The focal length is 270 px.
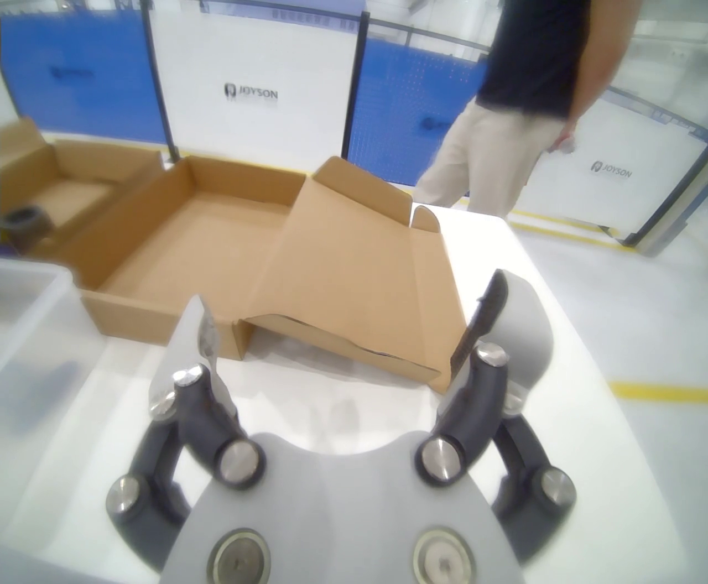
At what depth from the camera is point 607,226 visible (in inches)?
103.77

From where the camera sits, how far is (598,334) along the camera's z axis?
5.438 ft

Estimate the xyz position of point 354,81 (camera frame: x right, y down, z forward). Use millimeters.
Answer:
(66, -1445, 1846)

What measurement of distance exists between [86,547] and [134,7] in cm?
282.3

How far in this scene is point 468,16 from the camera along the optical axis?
5.193ft

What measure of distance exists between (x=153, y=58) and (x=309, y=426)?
274.5 cm

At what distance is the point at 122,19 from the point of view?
1635mm

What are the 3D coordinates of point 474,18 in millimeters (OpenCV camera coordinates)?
(844, -1730, 1584)

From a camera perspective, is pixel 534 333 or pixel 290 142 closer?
pixel 534 333

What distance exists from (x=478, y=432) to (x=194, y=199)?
541 millimetres

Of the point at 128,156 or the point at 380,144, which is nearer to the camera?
the point at 128,156

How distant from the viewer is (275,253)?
0.31 m

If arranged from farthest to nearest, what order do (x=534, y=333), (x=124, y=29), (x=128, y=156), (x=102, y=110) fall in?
1. (x=102, y=110)
2. (x=124, y=29)
3. (x=128, y=156)
4. (x=534, y=333)

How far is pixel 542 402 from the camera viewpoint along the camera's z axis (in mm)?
297

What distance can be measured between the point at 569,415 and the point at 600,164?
2992 millimetres

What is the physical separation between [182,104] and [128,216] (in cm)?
236.0

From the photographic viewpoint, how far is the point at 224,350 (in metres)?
0.27

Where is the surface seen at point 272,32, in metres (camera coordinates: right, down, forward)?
(-0.486, -1.684, 1.682)

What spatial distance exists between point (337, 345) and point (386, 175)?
7.718 feet

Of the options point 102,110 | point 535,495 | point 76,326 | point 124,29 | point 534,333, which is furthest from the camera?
point 102,110

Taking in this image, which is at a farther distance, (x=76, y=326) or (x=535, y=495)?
(x=76, y=326)

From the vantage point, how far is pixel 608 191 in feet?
7.66

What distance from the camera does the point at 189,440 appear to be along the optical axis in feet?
0.21
